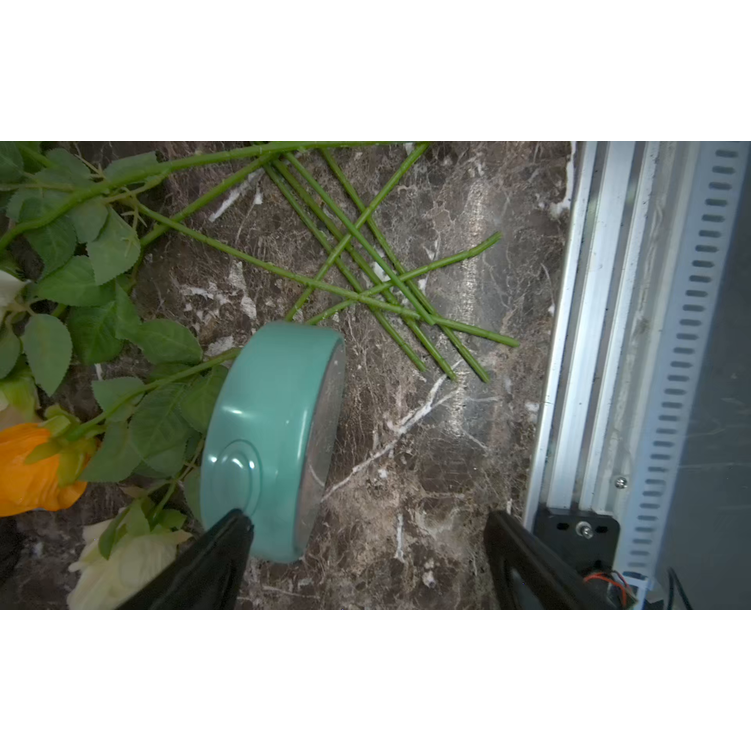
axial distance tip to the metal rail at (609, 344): 146 mm.
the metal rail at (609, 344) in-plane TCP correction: 205 mm to the right; 10 mm up.
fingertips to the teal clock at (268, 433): 51 mm.
